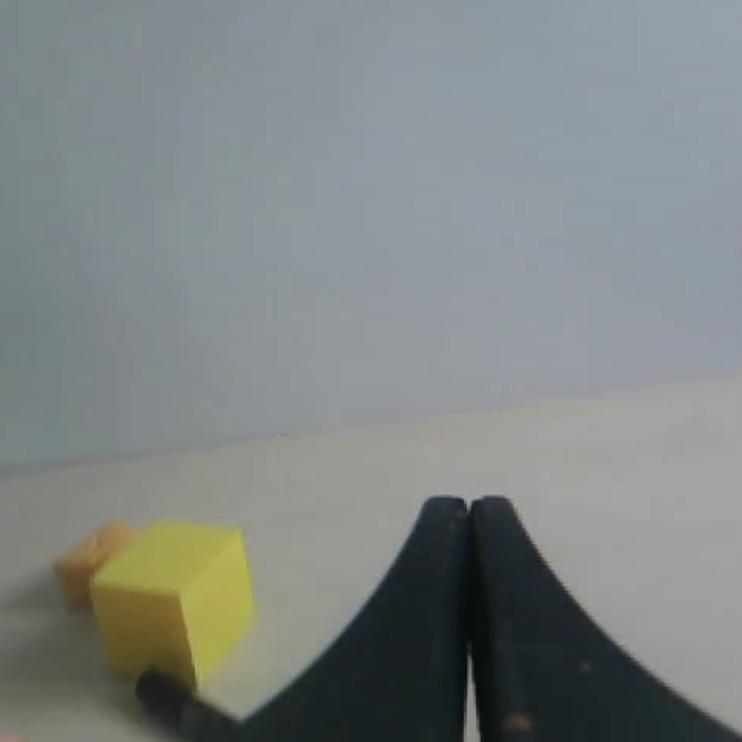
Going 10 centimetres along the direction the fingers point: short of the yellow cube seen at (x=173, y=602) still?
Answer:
Yes
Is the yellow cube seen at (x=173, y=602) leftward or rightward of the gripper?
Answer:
Should be left.
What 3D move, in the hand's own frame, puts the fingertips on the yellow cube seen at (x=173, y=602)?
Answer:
You'd move 15.2 centimetres left, 19.9 centimetres down and 23.5 centimetres forward.
